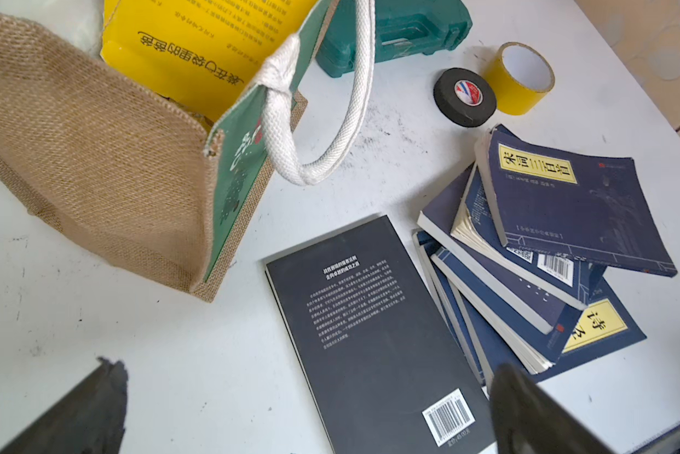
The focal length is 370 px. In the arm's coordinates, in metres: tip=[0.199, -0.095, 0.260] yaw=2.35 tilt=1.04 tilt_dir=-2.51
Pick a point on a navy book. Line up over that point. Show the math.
Navy book: at (568, 202)
Spot straight below the gripper: (236, 405)
Gap right in the image ≈ 0.323 m
Gap up in the image ≈ 0.170 m
Image right, in the arm's axes = (cos(yaw), sin(yaw)) = (cos(2.35), sin(2.35)) = (-0.703, 0.711)
Image up, in the arm's axes = (-sin(yaw), cos(yaw)) = (-0.711, -0.703)
Move = gap right × image right + gap up × image up = 0.323 × (-0.703, 0.711) + 0.170 × (-0.711, -0.703) = (-0.348, 0.110) m
Goal = tip + move = (0.199, -0.095) + (-0.348, 0.110) = (-0.149, 0.015) m
Distance to move = √((-0.348)² + 0.110²) = 0.365 m
Already lined up (within 0.02 m)? 0.365 ≥ 0.02, so no
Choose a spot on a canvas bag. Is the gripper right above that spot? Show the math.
Canvas bag: at (148, 186)
Spot straight below the gripper: (236, 405)
Gap right in the image ≈ -0.063 m
Gap up in the image ≈ 0.081 m
Image right, in the arm's axes = (cos(yaw), sin(yaw)) = (cos(2.35), sin(2.35)) = (-0.703, 0.711)
Image up, in the arm's axes = (-sin(yaw), cos(yaw)) = (-0.711, -0.703)
Move = gap right × image right + gap up × image up = -0.063 × (-0.703, 0.711) + 0.081 × (-0.711, -0.703) = (-0.013, -0.102) m
Goal = tip + move = (0.199, -0.095) + (-0.013, -0.102) = (0.186, -0.197) m
Distance to move = √((-0.013)² + (-0.102)²) = 0.103 m
Lined up (within 0.02 m)? 0.103 ≥ 0.02, so no
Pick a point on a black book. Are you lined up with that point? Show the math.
Black book: at (399, 399)
Spot straight below the gripper: (236, 405)
Gap right in the image ≈ 0.141 m
Gap up in the image ≈ 0.004 m
Image right, in the arm's axes = (cos(yaw), sin(yaw)) = (cos(2.35), sin(2.35)) = (-0.703, 0.711)
Image up, in the arm's axes = (-sin(yaw), cos(yaw)) = (-0.711, -0.703)
Move = gap right × image right + gap up × image up = 0.141 × (-0.703, 0.711) + 0.004 × (-0.711, -0.703) = (-0.102, 0.097) m
Goal = tip + move = (0.199, -0.095) + (-0.102, 0.097) = (0.097, 0.002) m
Distance to move = √((-0.102)² + 0.097²) = 0.141 m
Lined up (within 0.02 m)? 0.141 ≥ 0.02, so no
